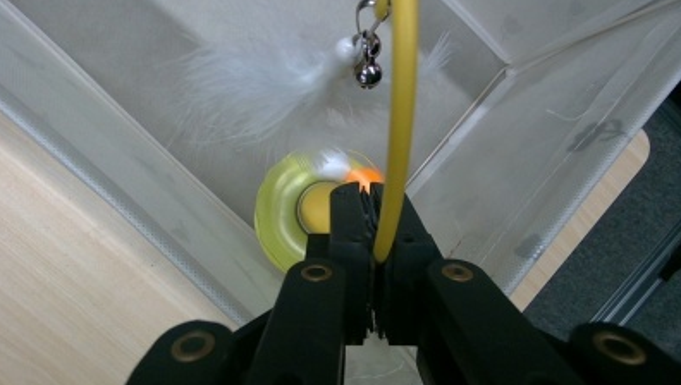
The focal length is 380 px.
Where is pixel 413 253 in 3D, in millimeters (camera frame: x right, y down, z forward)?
(16, 13, 82)

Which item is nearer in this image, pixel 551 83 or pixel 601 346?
pixel 601 346

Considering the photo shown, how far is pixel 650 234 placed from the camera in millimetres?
1052

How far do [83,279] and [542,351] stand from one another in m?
0.357

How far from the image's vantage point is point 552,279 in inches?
40.57

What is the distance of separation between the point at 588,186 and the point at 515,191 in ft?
0.144

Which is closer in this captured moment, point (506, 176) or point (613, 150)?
point (613, 150)

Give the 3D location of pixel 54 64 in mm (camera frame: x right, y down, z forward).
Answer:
(-224, -100, 284)

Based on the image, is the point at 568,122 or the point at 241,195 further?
the point at 241,195

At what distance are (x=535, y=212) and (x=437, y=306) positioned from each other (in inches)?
4.51

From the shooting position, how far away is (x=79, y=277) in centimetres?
30.8

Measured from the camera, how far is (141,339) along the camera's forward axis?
1.029 feet

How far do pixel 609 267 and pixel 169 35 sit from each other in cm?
119.8

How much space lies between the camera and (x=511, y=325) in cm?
5.9

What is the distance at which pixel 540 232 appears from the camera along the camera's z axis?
0.485ft

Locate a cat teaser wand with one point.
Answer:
[398, 114]

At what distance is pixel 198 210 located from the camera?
24.7 cm

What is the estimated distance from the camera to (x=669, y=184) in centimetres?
105.5
